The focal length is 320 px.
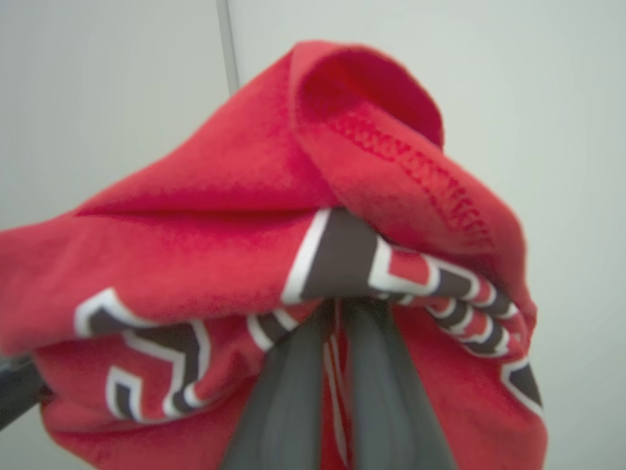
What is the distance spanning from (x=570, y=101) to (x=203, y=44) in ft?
1.955

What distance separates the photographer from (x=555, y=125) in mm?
406

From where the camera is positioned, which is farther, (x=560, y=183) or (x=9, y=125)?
(x=9, y=125)

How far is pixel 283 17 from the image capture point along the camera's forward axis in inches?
24.60

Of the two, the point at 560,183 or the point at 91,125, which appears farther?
the point at 91,125

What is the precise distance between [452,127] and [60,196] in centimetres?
65.8

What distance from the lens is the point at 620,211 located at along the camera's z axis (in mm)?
384

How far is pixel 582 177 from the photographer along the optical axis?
0.401 m

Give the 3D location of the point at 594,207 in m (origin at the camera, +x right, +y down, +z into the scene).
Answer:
(0.367, -0.036, 0.400)

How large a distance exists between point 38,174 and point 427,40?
66.5 centimetres

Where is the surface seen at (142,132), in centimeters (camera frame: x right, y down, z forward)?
(-30.9, -18.8, 59.0)

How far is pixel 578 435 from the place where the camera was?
1.545 feet

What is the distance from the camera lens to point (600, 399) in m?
0.442

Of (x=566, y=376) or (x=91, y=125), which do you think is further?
(x=91, y=125)

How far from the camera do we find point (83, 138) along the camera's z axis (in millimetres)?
554

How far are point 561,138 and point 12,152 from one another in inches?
32.56

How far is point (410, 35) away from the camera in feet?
1.604
